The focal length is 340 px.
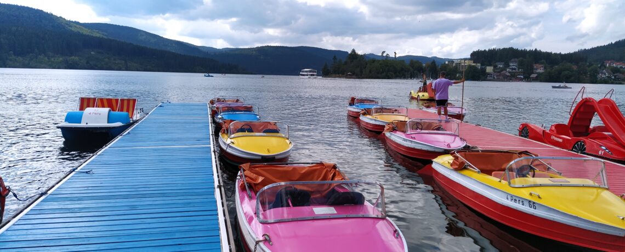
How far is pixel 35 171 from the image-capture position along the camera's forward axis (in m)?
13.6

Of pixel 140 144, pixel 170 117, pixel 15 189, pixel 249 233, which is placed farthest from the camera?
pixel 170 117

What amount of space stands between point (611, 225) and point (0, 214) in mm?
12363

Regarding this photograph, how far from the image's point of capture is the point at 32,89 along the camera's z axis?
180 feet

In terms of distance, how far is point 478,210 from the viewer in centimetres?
967

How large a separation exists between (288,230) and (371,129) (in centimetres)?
1864

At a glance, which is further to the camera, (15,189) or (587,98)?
(587,98)

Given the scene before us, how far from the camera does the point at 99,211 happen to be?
7.34 metres

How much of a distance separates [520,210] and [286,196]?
223 inches

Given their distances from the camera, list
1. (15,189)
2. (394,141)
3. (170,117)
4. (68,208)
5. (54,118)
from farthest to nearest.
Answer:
1. (54,118)
2. (170,117)
3. (394,141)
4. (15,189)
5. (68,208)

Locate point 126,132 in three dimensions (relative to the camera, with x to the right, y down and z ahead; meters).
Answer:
(-8.99, 0.33, 16.66)

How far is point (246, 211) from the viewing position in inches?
265

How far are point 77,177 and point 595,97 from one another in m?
95.8

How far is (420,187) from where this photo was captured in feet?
41.0

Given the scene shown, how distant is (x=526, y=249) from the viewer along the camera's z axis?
7.88 metres

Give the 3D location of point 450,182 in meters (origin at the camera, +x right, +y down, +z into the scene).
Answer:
(4.41, 1.82, 11.04)

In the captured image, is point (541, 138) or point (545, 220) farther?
point (541, 138)

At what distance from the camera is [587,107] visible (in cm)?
1623

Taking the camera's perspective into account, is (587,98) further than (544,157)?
Yes

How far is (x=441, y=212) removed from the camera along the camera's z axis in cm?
1017

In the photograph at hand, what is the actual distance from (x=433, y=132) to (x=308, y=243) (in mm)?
12083

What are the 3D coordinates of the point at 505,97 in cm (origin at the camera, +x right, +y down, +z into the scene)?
(3758, -549, 6706)

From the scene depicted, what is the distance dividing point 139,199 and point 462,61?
1961cm
